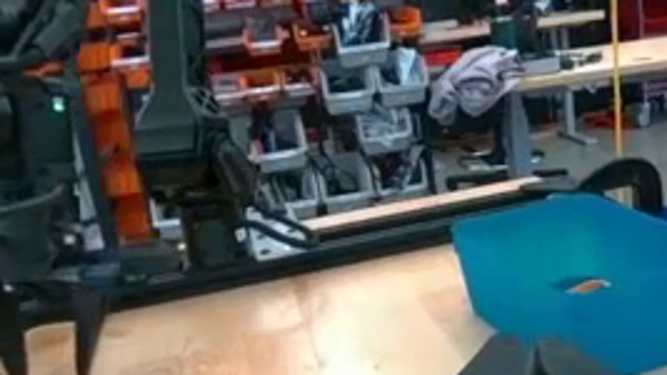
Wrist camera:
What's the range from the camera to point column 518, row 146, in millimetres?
2496 millimetres
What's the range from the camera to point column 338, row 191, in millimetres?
2399 millimetres
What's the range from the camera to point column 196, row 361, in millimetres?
612 millimetres
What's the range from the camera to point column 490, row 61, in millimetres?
2298 millimetres
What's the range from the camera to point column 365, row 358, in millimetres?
564 millimetres
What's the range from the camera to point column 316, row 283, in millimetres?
736 millimetres
